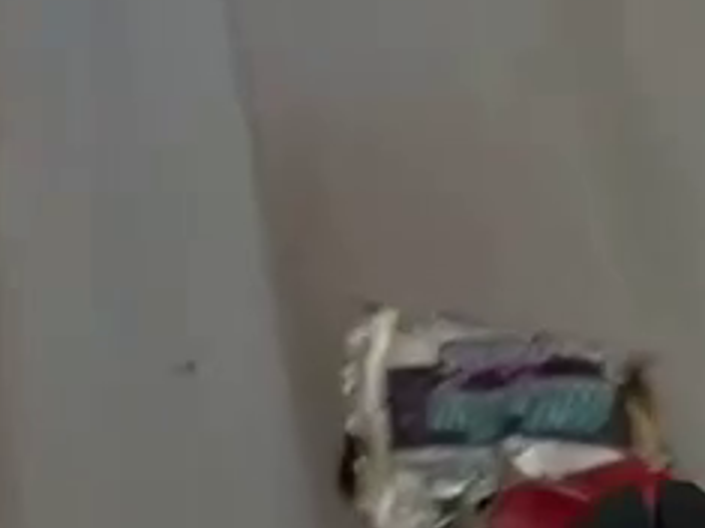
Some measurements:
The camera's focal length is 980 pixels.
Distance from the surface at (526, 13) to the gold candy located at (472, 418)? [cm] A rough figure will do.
8 cm
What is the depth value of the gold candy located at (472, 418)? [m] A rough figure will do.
0.15 m
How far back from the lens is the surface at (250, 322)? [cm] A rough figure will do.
17 cm
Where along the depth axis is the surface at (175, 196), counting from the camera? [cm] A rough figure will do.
18 cm
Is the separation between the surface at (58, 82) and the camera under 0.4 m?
Yes
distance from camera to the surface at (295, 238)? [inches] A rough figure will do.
7 in
